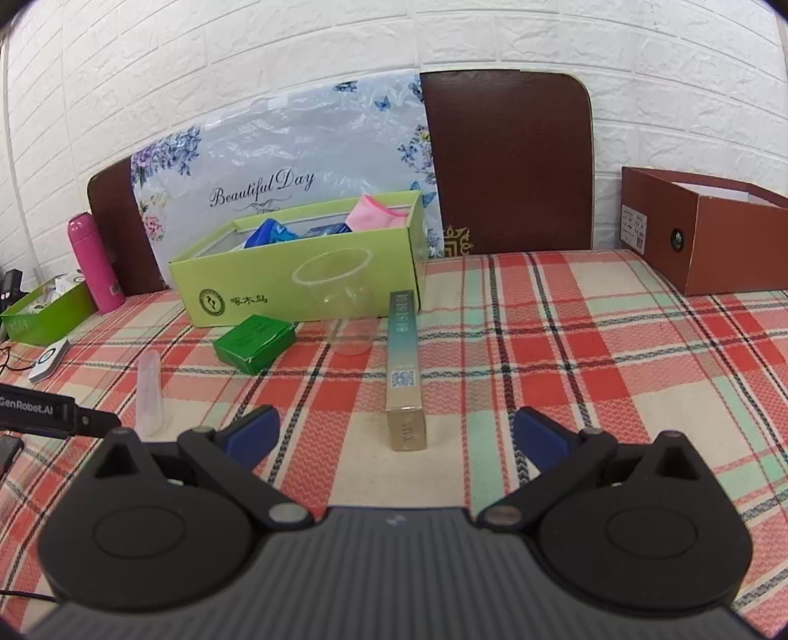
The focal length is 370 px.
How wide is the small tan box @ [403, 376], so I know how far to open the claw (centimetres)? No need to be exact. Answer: 2 cm
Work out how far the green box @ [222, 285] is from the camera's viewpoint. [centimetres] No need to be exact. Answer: 36 cm
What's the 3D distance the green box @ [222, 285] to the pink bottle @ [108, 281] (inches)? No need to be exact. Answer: 16 in
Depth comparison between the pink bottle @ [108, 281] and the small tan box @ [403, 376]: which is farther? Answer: the pink bottle
